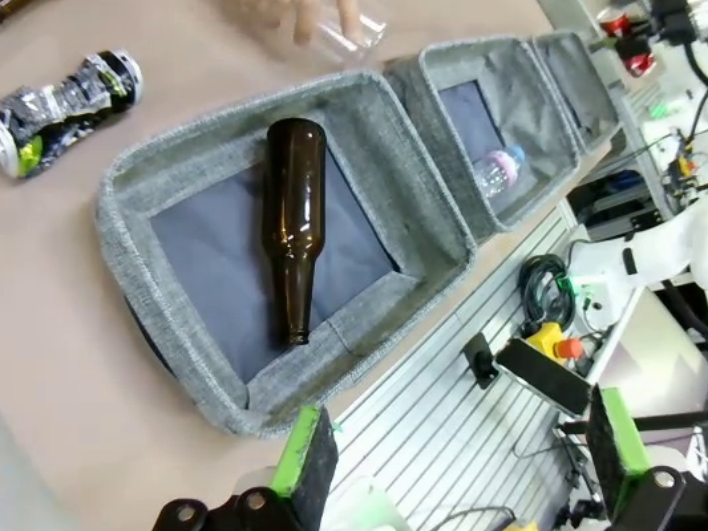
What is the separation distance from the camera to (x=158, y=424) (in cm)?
34.1

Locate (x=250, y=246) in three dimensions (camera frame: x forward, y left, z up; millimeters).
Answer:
(411, 90, 17)

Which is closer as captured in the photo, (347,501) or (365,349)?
(365,349)

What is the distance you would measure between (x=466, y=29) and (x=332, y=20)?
0.30m

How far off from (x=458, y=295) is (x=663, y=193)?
157.0cm

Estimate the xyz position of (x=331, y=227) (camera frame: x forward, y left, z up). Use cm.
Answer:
(46.8, 2.2, 3.7)

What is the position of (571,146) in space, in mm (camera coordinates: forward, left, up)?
(658, -325, 181)

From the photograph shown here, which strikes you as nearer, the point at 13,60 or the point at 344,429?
the point at 13,60

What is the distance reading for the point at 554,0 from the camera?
60.24 inches

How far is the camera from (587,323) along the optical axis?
95.9 centimetres

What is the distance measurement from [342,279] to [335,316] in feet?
0.13

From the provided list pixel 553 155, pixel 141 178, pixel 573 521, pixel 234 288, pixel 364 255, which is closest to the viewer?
pixel 141 178

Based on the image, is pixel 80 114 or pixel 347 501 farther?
pixel 347 501

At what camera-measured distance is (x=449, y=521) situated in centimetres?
65.2

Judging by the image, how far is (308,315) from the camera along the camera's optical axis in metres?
0.41

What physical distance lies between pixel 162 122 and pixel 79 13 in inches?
5.73

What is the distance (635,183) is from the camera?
7.015ft

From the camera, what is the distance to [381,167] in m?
0.48

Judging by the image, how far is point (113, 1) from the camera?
1.243 feet

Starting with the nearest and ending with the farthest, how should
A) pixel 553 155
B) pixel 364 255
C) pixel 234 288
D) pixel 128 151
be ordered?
pixel 128 151 < pixel 234 288 < pixel 364 255 < pixel 553 155

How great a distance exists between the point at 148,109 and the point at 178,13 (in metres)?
0.12

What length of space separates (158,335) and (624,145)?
1927mm

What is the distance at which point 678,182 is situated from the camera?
5.516 ft
